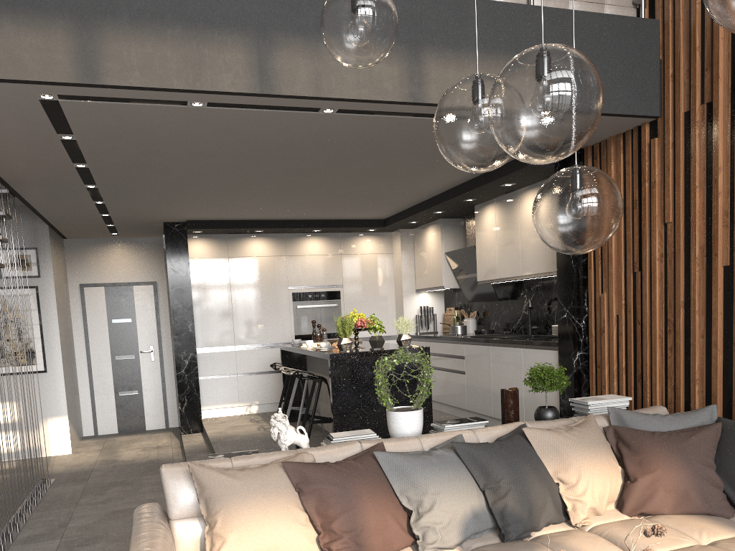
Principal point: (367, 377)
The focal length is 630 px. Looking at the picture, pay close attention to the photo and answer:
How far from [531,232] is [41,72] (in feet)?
13.5

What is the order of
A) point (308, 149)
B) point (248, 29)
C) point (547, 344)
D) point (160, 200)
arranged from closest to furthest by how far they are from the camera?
point (248, 29), point (308, 149), point (547, 344), point (160, 200)

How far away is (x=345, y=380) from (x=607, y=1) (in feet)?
10.5

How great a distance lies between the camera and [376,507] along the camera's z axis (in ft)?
9.24

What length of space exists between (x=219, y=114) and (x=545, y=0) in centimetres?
214

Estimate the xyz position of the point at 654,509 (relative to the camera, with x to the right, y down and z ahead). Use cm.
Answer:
(144, 66, 315)

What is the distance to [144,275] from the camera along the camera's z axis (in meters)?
8.62

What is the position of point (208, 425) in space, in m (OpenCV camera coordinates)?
(-1.89, 0.56, 7.48)

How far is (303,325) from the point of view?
8.27 meters

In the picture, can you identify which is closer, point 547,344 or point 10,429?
point 547,344

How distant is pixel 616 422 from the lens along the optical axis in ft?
11.8

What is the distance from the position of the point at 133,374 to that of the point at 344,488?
665cm

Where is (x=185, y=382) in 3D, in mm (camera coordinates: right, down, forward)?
(-2186, 60, 7549)

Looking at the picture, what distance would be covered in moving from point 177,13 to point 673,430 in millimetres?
3372

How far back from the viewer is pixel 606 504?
320 cm

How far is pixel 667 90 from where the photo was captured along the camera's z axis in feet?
13.2

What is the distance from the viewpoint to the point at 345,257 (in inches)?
330

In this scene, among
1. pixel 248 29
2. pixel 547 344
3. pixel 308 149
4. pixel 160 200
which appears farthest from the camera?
pixel 160 200

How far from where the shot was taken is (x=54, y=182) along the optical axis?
5.06 metres

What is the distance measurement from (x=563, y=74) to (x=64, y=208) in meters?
6.07

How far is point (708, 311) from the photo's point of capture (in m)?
3.89

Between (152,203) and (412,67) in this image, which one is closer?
(412,67)

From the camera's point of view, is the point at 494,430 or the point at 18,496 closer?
the point at 494,430
